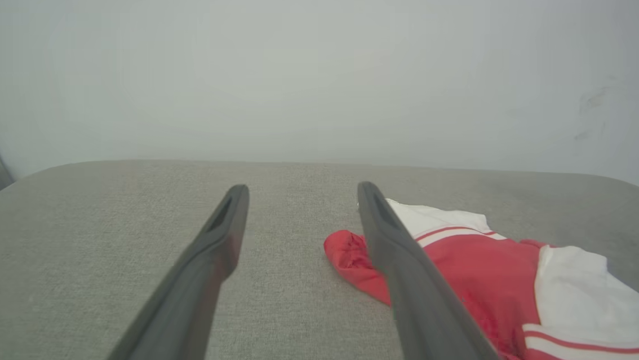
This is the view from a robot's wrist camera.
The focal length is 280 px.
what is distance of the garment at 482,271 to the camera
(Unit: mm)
Approximately 219mm.
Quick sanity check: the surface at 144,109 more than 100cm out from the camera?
no
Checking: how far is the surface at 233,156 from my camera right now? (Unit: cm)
It's 62.0cm away.
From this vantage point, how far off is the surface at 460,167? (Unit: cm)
Around 69.2cm.
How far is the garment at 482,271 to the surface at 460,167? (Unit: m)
0.534m or so.
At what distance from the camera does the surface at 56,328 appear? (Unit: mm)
About 194mm.
